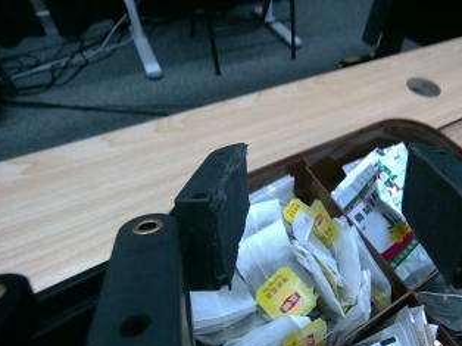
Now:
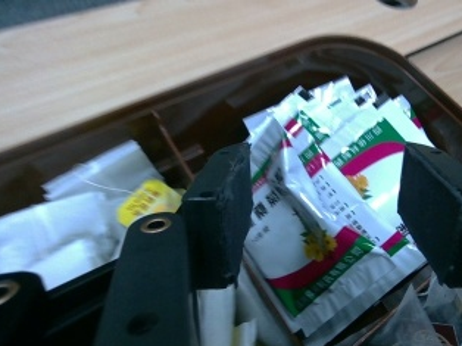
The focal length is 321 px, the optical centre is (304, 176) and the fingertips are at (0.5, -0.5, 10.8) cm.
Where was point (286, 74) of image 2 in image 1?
[362, 140]
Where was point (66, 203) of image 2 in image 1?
[261, 206]
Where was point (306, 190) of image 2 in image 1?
[391, 202]
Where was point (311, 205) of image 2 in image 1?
[395, 209]
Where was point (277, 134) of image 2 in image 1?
[371, 172]
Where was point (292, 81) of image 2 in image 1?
[368, 144]
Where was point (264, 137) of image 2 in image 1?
[362, 174]
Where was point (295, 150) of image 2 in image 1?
[382, 181]
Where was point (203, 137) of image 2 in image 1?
[318, 176]
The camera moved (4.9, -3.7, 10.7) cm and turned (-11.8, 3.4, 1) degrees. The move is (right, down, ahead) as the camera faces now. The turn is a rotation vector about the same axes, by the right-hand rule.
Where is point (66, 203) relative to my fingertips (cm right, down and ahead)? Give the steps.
Match in image 1: (261, 206)
Lens distortion: small
With the camera's turn undone = (261, 206) rotated by (11.8, -3.4, -1) degrees = (241, 141)
Shift in x = 241 - 66 = 175 px
Pixels from centre = 241 - 304 = -63 px
Depth = (focal length * move right - pixels from centre * move ahead) / shift = (321 * 4.9 - (-63) * 10.7) / 175 = (1572.9 - (-674.1)) / 175 = 2247 / 175 = 12.8 cm
Right of the camera = (x - centre x) * depth / focal length = (66 - 304) * 12.8 / 321 = -9.5 cm
Down from the camera = (y - centre y) * depth / focal length = (203 - 176) * 12.8 / 321 = 1.1 cm
Offset = (right, down, depth) - fingertips = (-9.5, 1.1, 12.8) - (0.5, -0.5, 10.8) = (-10.0, 1.6, 2.0) cm
Between the fingers? no
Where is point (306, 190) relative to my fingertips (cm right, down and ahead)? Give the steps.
Match in image 1: (391, 202)
Lens distortion: small
With the camera's turn undone = (391, 202) rotated by (11.8, -3.4, -1) degrees = (371, 134)
Shift in x = 371 - 306 = 65 px
Pixels from centre = 371 - 304 = 67 px
Depth = (focal length * move right - pixels from centre * move ahead) / shift = (321 * 4.9 - 67 * 10.7) / 65 = (1572.9 - 716.9) / 65 = 856 / 65 = 13.2 cm
Right of the camera = (x - centre x) * depth / focal length = (306 - 304) * 13.2 / 321 = 0.1 cm
Down from the camera = (y - centre y) * depth / focal length = (190 - 176) * 13.2 / 321 = 0.6 cm
Offset = (right, down, depth) - fingertips = (0.1, 0.6, 13.2) - (0.5, -0.5, 10.8) = (-0.4, 1.1, 2.4) cm
Between the fingers? no
